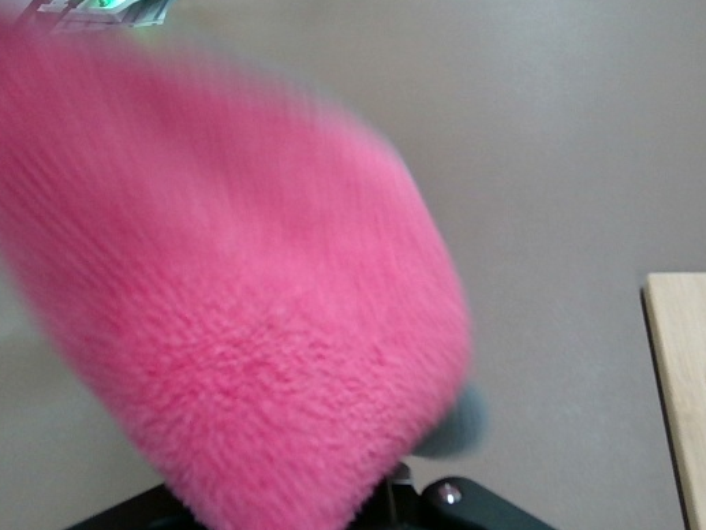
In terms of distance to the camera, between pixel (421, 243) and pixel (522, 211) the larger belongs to pixel (522, 211).
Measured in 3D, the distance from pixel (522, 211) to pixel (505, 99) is 0.150 m.
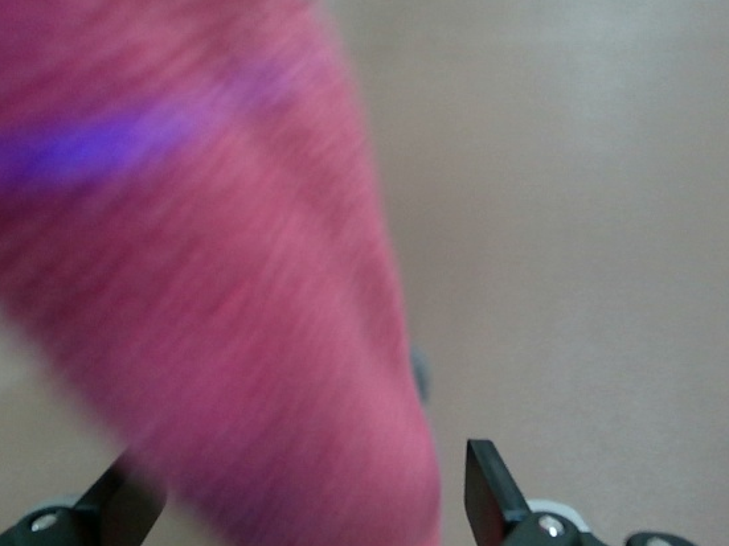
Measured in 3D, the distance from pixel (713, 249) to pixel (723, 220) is 0.033 m.
